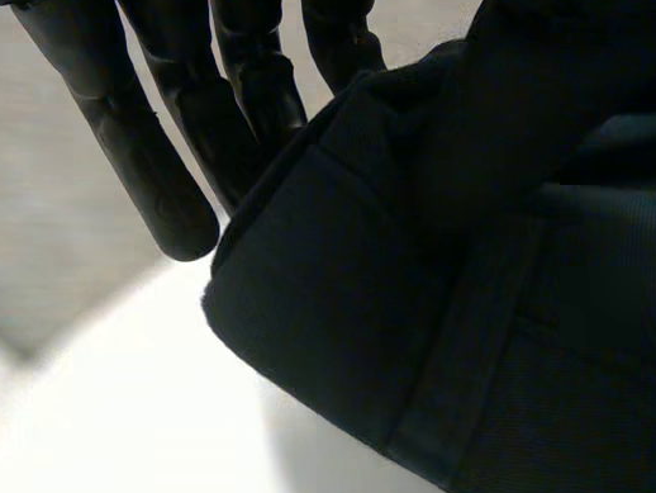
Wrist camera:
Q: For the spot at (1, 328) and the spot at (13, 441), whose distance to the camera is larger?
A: The spot at (1, 328)
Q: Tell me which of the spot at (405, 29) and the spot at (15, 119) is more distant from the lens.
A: The spot at (405, 29)
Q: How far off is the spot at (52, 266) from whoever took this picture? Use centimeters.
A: 51.2 cm
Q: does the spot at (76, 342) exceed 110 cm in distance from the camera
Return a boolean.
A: False
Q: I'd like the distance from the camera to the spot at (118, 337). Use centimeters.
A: 42.7 cm
